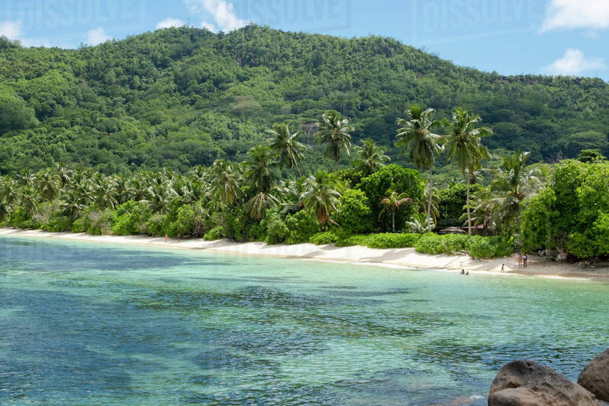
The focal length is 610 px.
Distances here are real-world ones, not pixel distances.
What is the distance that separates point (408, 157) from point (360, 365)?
48379mm

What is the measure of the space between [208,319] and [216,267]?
29.6 m

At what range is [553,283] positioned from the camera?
154 ft

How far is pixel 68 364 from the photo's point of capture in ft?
70.5

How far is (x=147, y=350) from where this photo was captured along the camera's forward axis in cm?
2371

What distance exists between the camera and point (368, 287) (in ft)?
147

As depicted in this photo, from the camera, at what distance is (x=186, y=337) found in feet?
86.4

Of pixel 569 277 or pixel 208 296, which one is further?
pixel 569 277

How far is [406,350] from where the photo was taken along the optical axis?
24.2 meters

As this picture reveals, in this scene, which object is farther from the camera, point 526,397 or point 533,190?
point 533,190

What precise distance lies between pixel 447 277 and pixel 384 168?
929 inches

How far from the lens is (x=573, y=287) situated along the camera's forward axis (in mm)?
44311

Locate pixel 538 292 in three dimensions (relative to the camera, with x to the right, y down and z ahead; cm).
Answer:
(1560, 596, 4175)

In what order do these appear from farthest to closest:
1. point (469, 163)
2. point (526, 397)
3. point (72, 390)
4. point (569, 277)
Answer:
point (469, 163)
point (569, 277)
point (72, 390)
point (526, 397)

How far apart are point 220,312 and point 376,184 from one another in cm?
4141

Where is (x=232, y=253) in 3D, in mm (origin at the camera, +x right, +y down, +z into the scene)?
(-9395, 6567, 79461)

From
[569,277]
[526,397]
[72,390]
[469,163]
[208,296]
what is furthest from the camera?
[469,163]

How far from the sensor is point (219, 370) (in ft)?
68.9

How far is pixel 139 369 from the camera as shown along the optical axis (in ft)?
68.4

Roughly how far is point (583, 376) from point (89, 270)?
1834 inches

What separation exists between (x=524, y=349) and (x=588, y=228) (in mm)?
27520

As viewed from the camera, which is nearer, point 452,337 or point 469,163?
point 452,337

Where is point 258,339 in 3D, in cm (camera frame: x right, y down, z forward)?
(-200, 588, 2631)
